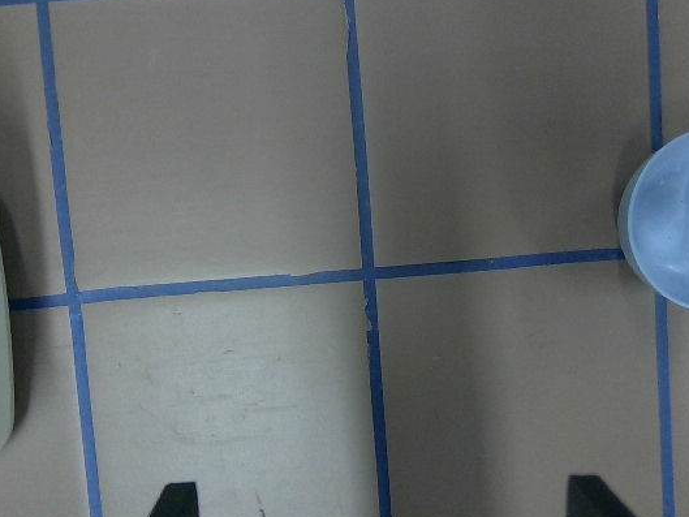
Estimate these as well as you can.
**Question:** Give the depth of the spot at column 176, row 341 relative to the camera. Tell me briefly.
**Answer:** 48.4 cm or so.

**Question:** Find the distance between the spot at column 345, row 361 and the camera. Tell me briefly.
**Answer:** The depth is 49.0 cm.

**Question:** Report the depth value at the spot at column 337, row 322. Tell me briefly.
**Answer:** About 48.9 cm.

**Question:** I need the actual distance from the spot at column 509, row 95 to the spot at column 607, row 219, not the on-screen one. Tell me briefly.
**Answer:** approx 12.8 cm

**Question:** How far away from the viewer does the spot at column 266, row 499 sit? Tell me briefly.
**Answer:** Close to 49.2 cm.

**Question:** What's the distance from my viewpoint to the spot at column 541, row 3? Tell me briefly.
**Answer:** About 48.6 cm.

